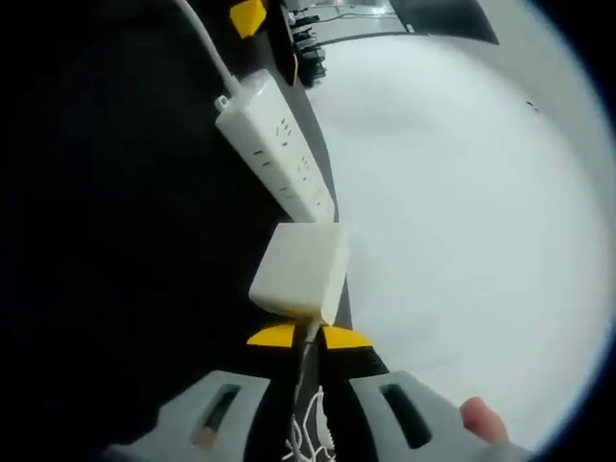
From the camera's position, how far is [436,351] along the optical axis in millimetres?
397

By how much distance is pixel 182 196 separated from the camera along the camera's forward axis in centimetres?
8.2

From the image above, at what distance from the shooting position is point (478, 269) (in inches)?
17.12

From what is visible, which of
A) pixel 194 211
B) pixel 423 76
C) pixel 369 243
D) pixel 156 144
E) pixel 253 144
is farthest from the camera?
pixel 423 76

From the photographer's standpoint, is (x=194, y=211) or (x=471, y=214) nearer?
(x=194, y=211)

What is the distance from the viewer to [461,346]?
0.372 meters

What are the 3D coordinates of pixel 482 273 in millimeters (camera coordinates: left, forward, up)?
(-501, 426, -120)

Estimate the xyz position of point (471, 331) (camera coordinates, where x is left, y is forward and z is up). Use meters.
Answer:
(-0.441, 0.378, -0.271)

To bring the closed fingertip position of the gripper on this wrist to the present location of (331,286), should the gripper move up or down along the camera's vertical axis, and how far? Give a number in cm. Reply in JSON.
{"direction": "up", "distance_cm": 2.5}

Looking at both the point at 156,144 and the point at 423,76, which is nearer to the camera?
the point at 156,144

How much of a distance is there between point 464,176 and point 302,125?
23.27 inches

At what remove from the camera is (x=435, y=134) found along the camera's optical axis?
0.665 m

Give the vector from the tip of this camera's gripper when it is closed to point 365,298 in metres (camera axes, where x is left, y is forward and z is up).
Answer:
(-0.140, 0.401, -0.128)

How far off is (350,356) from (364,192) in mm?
645

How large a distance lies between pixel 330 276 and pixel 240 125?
4.32 inches

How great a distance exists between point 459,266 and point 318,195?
19.70 inches

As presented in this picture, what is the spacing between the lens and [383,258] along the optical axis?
0.558 metres

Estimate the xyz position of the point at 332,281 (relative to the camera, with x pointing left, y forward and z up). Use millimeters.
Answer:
(-13, 115, -28)

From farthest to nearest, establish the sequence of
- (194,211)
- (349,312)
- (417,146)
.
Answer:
(417,146)
(349,312)
(194,211)

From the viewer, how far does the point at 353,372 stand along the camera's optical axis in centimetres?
6.2

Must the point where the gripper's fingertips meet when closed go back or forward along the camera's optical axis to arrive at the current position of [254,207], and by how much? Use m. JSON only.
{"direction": "forward", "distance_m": 0.022}

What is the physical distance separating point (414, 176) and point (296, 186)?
0.603 metres

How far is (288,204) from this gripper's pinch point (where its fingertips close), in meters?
0.110

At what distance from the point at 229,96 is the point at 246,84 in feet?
0.072

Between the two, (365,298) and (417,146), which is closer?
(365,298)

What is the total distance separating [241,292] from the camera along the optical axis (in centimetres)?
11.5

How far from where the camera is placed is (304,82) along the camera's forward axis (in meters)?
1.101
